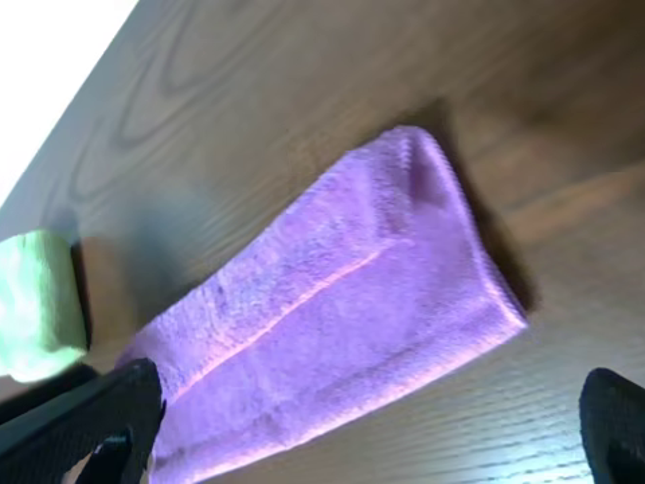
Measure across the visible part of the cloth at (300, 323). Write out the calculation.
True span ≈ 11.5 cm
Endpoints: (258, 239), (349, 420)
Span in pixels = √((349 − 258)² + (420 − 239)²) = 203 px
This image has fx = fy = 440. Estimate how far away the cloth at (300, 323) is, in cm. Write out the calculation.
Distance from the camera = focal length × true span / span in pixels = 440 × 11.5 / 203 = 24.9 cm
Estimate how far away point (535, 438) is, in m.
0.184
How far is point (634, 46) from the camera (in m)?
0.165
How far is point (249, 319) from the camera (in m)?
0.266
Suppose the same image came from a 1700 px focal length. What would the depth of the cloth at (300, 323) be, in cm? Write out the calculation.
Distance from the camera = focal length × true span / span in pixels = 1700 × 11.5 / 203 = 96.3 cm
